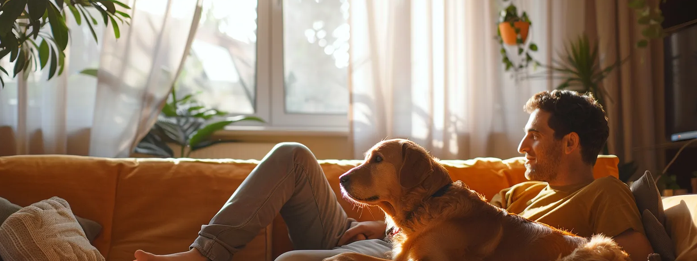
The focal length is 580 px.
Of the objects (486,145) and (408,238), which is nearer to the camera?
(408,238)

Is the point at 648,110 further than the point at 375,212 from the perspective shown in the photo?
Yes

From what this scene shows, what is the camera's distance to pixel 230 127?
337 cm

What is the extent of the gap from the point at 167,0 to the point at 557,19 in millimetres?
2339

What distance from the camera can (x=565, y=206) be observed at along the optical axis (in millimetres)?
1665

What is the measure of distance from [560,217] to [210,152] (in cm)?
214

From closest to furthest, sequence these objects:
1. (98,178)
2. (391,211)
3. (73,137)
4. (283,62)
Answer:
(391,211) < (98,178) < (73,137) < (283,62)

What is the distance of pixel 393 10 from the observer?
3.41 meters

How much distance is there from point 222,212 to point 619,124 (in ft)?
9.13

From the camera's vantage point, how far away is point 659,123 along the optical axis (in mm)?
3698

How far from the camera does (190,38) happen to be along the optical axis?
3192 millimetres

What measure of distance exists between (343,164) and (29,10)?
130cm

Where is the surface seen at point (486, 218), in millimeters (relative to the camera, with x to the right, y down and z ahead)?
(356, 227, 1495)

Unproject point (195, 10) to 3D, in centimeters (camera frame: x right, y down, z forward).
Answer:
(-85, -67, 319)

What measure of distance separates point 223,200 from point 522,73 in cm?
219

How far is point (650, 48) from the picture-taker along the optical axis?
3704 millimetres

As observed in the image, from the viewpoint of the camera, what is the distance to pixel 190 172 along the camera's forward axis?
221cm

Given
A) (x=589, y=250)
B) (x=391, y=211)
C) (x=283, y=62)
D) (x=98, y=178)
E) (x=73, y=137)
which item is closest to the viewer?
(x=589, y=250)

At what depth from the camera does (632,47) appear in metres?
3.67

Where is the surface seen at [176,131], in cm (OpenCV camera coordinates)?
(-98, 1, 326)

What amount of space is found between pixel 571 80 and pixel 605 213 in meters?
1.86

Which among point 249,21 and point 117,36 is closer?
point 117,36

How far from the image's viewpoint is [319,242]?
2.03 meters
